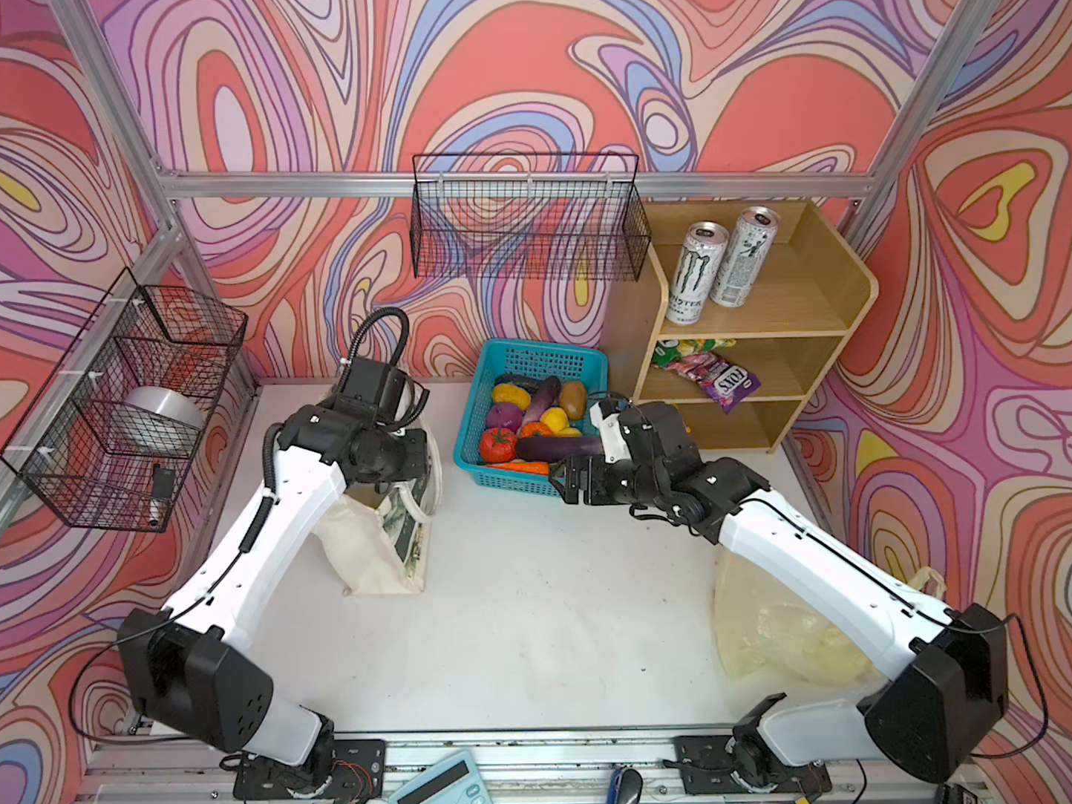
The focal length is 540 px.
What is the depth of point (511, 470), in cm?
98.0
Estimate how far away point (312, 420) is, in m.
0.54
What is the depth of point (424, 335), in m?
1.19
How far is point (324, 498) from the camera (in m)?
0.52
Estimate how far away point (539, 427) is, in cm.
109.0
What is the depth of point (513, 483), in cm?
100.2
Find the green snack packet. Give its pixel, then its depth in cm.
(666, 352), 97.2 cm
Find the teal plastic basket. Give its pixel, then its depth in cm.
(587, 364), 117.2 cm
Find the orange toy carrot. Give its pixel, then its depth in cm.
(519, 465), 100.2 cm
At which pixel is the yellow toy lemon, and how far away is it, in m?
(557, 419), 1.102 m
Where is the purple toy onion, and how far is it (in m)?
(503, 415), 1.089 m
